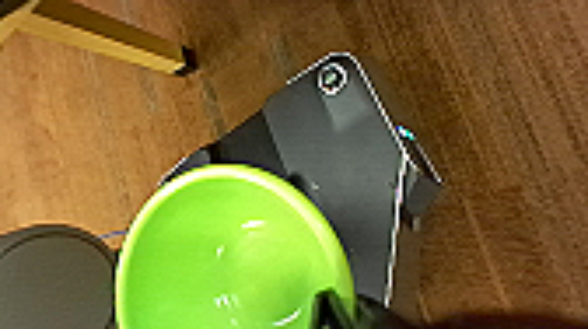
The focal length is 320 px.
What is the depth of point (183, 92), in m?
1.183
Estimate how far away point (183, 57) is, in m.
1.088
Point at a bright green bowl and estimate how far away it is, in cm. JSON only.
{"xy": [232, 257], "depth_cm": 17.4}
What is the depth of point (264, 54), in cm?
100.8
